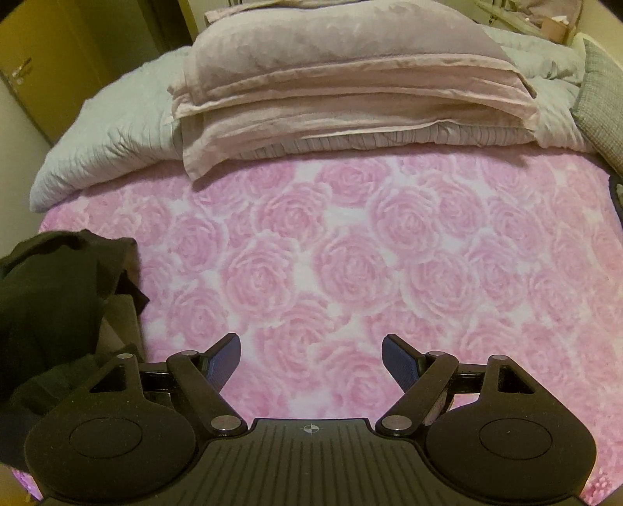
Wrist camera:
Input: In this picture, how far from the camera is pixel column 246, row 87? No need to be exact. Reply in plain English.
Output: The camera is separated from pixel column 246, row 87 by 0.43 m.
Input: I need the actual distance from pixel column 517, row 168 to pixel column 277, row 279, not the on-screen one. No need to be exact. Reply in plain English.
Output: From pixel column 517, row 168 to pixel column 277, row 279 it is 0.55 m.
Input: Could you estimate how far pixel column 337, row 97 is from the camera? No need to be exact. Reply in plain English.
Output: Seen from the camera, pixel column 337, row 97 lies at a depth of 0.45 m.
